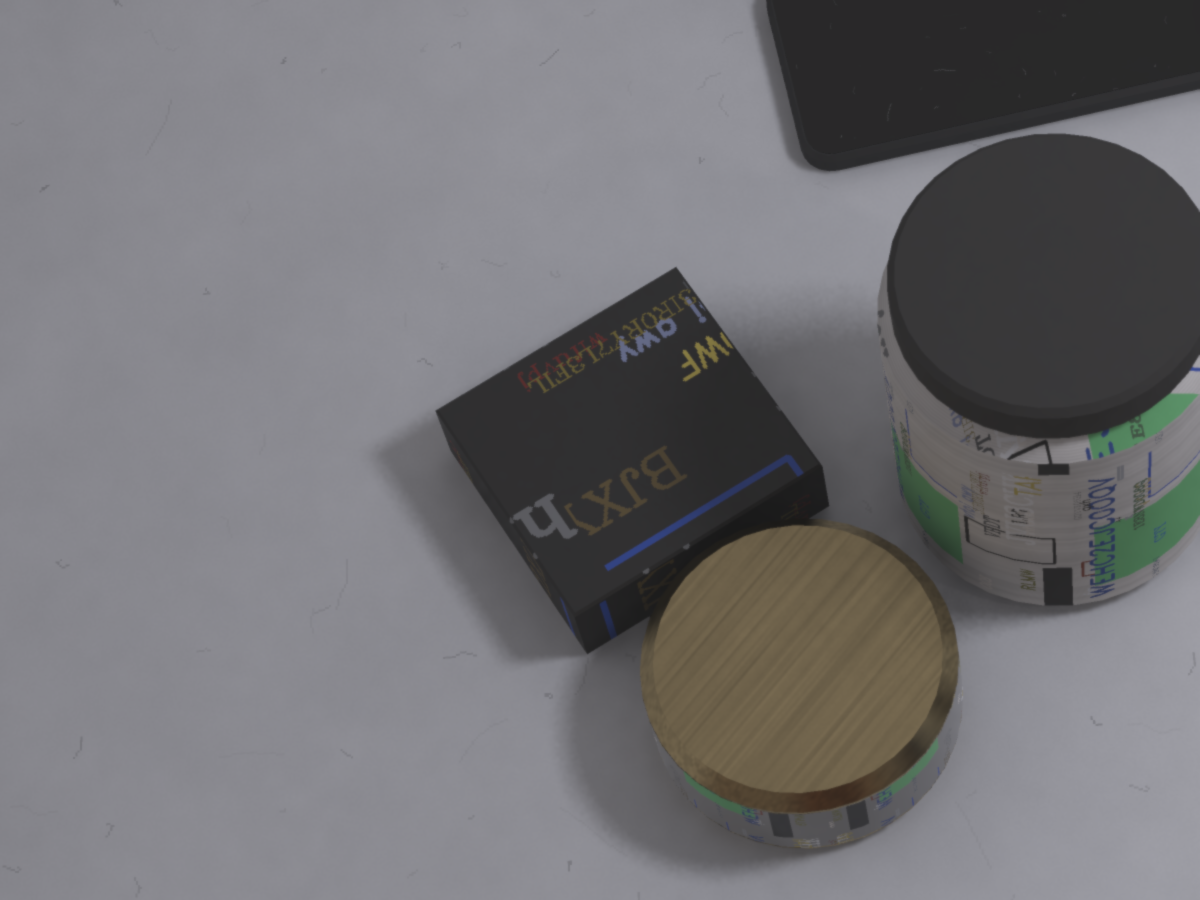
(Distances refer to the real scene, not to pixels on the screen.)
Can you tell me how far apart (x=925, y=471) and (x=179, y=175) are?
0.892 feet

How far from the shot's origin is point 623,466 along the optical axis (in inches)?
37.92

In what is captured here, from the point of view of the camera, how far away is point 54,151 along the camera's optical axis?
106.8cm

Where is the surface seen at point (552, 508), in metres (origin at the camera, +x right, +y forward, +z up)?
(-0.013, 0.960, -0.016)

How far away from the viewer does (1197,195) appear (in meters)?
1.01

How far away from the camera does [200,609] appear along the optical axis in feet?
3.25

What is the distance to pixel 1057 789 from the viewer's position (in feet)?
3.06

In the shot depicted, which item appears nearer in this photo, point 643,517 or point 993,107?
point 643,517

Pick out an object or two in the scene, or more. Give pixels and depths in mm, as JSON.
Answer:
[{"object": "jar", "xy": [1047, 368], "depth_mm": 862}]

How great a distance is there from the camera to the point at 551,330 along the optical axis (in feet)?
3.34

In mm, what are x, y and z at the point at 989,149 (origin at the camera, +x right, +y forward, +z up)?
(100, 892, 77)

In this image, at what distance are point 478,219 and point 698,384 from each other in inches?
4.11

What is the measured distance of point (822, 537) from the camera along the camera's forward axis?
3.073ft

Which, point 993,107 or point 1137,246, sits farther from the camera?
point 993,107

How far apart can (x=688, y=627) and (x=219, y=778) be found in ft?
0.46

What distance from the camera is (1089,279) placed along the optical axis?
34.32 inches

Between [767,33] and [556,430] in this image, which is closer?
[556,430]

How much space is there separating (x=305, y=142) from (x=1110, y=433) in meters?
0.30
